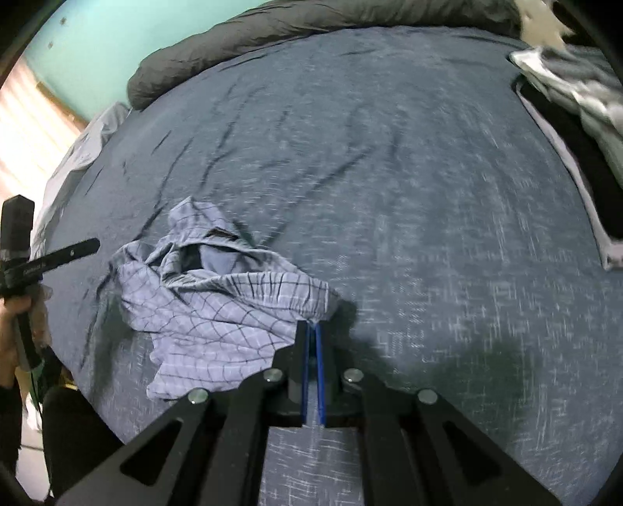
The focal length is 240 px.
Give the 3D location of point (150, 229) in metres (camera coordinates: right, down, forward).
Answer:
(-0.261, -0.059, 0.321)

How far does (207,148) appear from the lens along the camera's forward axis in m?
0.352

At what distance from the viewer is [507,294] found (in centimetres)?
13.1

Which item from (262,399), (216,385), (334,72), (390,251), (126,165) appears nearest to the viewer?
(262,399)

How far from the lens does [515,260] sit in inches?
5.41

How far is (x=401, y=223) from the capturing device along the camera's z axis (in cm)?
19.2

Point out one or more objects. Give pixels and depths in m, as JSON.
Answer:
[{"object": "checked shorts", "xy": [218, 318], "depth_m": 0.156}]

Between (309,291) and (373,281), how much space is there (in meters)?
0.063

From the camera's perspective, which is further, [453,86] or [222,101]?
[222,101]

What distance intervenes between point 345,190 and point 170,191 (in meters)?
0.297

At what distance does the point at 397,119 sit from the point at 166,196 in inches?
14.72

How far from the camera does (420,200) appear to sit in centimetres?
19.4

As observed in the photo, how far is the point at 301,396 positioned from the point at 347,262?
5.35 inches

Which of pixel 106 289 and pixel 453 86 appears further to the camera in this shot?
pixel 106 289

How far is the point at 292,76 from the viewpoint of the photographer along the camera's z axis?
1.300 ft

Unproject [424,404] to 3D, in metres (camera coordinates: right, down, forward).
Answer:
(0.034, 0.042, 0.057)

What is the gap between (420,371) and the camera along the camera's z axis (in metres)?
0.135

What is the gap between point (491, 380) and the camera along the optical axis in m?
0.111
